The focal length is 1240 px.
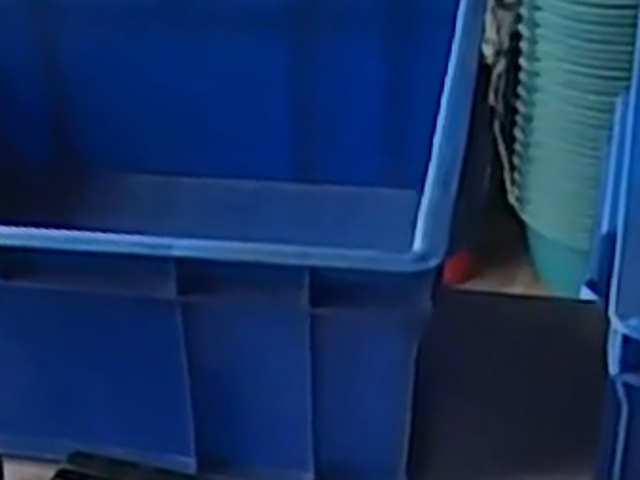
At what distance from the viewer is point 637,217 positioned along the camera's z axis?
1.511ft

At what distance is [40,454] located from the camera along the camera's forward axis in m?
0.534

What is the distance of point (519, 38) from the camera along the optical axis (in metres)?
1.695

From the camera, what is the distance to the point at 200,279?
458mm

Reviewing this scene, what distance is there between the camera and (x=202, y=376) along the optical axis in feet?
1.609

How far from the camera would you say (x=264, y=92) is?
70.4 centimetres

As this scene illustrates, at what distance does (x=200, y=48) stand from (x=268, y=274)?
0.281 meters

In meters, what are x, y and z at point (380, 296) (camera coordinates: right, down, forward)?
(0.021, 0.021, 0.455)

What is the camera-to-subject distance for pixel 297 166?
722 mm

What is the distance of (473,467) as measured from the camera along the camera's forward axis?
52.1 centimetres

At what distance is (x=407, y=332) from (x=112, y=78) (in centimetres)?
32.0

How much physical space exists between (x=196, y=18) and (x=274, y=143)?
3.27 inches

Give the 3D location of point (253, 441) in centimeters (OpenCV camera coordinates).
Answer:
(-2.7, 8.3, 50.8)

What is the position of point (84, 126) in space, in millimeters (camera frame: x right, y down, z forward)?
(-140, -68, 736)

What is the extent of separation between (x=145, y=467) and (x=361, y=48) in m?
0.273

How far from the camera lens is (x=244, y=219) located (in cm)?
75.4
